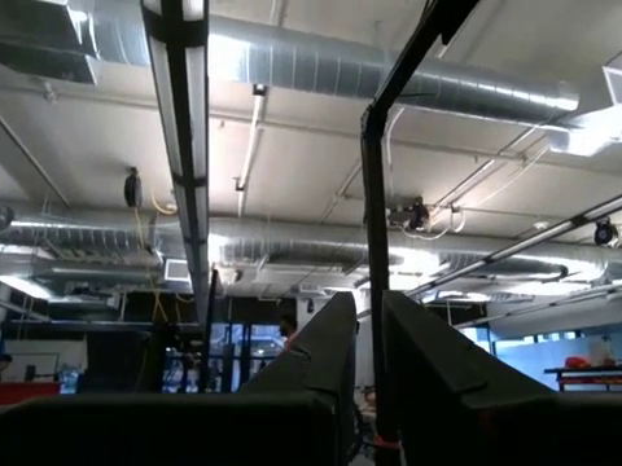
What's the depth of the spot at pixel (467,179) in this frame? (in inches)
154.9 in
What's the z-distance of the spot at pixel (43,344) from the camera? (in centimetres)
537.0 cm
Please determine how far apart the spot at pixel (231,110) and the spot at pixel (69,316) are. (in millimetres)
3932 mm
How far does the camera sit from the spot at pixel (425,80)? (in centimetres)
215.4 cm
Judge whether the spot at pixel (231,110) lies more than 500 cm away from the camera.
Nope
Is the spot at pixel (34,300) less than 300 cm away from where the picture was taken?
Nope
